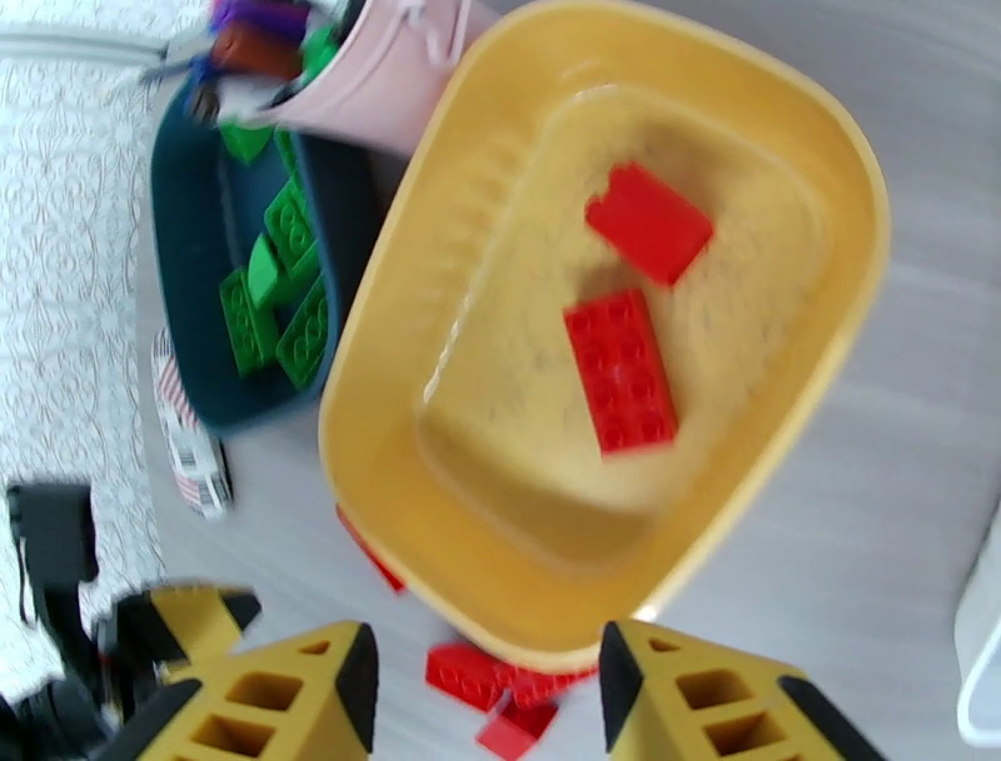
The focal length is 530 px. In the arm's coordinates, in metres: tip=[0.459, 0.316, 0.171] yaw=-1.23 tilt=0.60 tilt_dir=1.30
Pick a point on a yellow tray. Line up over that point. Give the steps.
Yellow tray: pixel (463, 461)
Where the gripper would land: (669, 454)
Gap right in the image ~ -0.105 m
Gap up in the image ~ -0.017 m
Image right, in the arm's axes = (cos(yaw), sin(yaw)) = (cos(-1.23), sin(-1.23)) = (0.334, -0.942)
Image up, in the arm's axes = (-sin(yaw), cos(yaw)) = (0.942, 0.334)
Move = gap right * image right + gap up * image up = -0.105 * (0.334, -0.942) + (-0.017) * (0.942, 0.334) = (-0.051, 0.093) m
Goal = tip + move = (0.459, 0.316) + (-0.051, 0.093) = (0.408, 0.409) m
Length of the move = sqrt((-0.051)**2 + 0.093**2) = 0.106 m
Lined up to begin with (within 0.02 m)? 0.106 >= 0.02, so no
